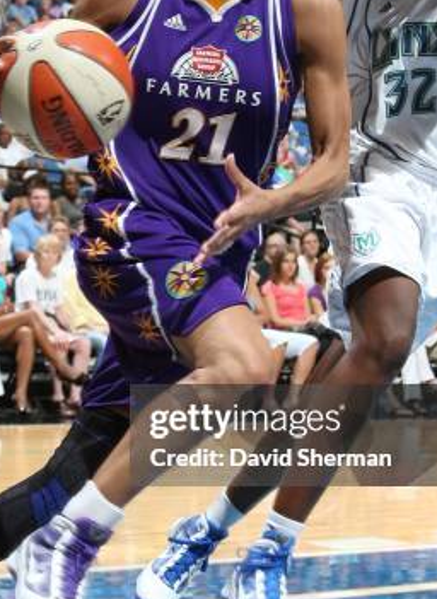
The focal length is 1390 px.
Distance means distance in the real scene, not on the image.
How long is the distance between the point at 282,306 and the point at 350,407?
697cm

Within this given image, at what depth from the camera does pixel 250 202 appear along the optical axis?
9.31 ft

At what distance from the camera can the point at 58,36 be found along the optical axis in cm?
295

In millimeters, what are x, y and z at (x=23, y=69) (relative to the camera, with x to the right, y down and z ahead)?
(-419, -495, 2957)

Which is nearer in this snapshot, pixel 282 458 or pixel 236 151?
pixel 236 151

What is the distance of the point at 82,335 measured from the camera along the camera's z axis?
10.0 metres

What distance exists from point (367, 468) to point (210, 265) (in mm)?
5395

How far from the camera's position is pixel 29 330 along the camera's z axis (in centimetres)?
983

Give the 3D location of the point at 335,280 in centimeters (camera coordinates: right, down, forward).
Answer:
(33, -5, 391)

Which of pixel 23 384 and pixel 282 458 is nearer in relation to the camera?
pixel 282 458

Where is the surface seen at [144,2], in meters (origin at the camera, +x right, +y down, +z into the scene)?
(-0.17, -0.69, 3.19)

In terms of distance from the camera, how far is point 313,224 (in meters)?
12.5

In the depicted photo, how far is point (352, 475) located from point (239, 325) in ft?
17.0

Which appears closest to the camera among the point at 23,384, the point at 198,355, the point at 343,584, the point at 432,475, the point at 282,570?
the point at 198,355

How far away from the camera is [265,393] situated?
315 centimetres

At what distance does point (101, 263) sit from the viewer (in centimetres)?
311

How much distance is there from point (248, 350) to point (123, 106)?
0.58 m

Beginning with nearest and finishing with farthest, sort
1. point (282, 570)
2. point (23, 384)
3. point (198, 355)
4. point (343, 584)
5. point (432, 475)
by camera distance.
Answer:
point (198, 355)
point (282, 570)
point (343, 584)
point (432, 475)
point (23, 384)

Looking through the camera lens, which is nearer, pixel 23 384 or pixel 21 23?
pixel 23 384

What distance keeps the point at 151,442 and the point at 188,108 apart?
752mm

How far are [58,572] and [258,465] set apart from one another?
97 cm

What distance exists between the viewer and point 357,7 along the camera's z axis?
4004 mm

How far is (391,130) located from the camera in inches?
152
